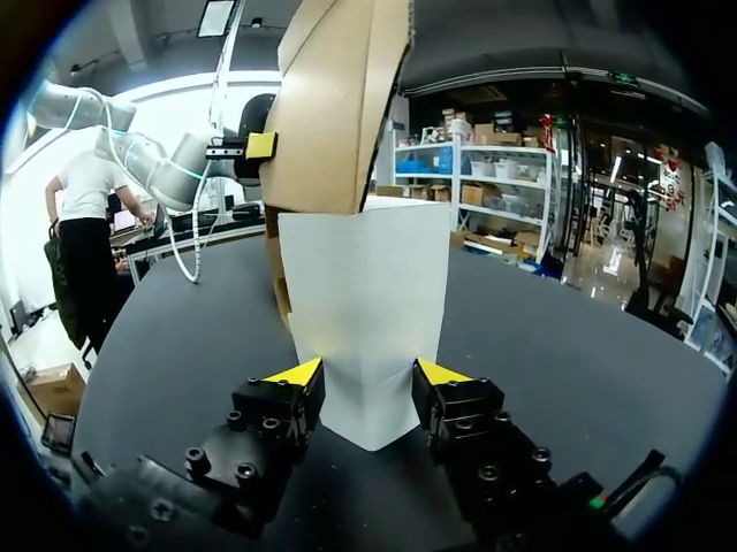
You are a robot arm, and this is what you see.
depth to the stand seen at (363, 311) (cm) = 8
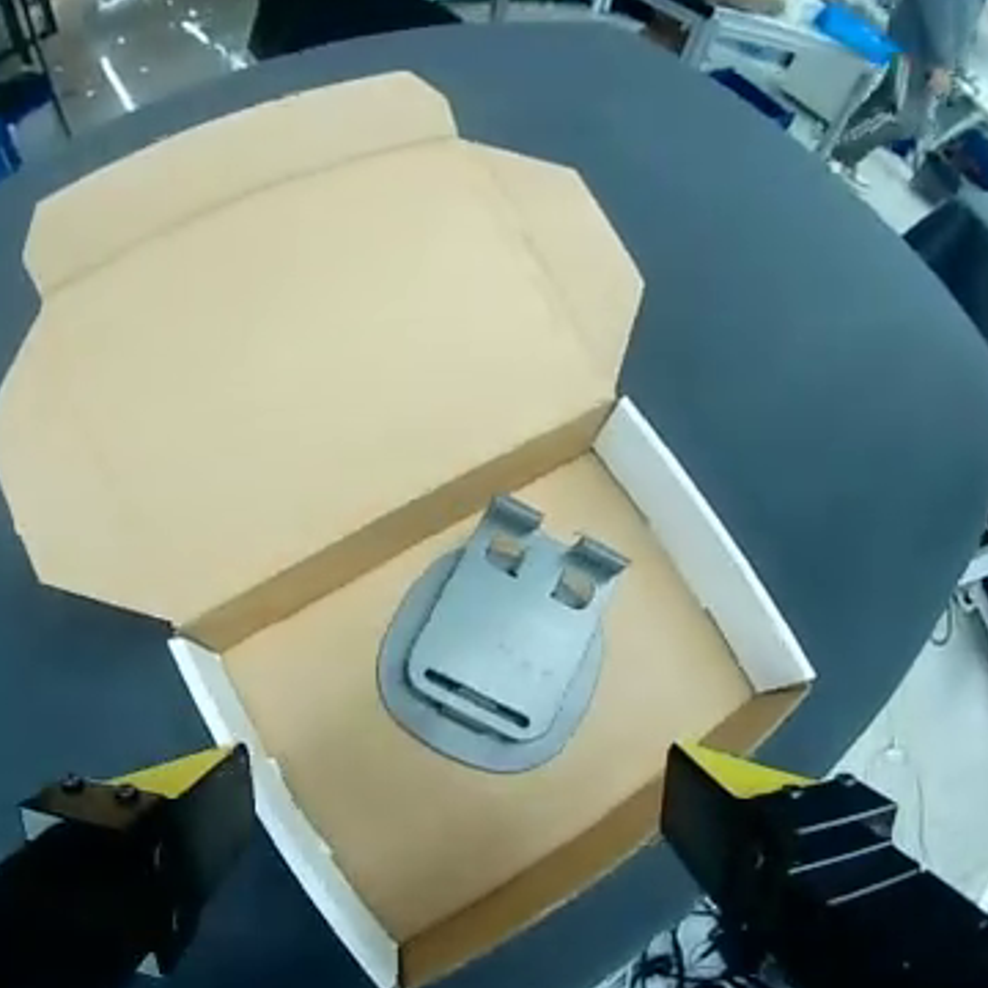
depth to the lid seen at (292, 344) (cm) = 20
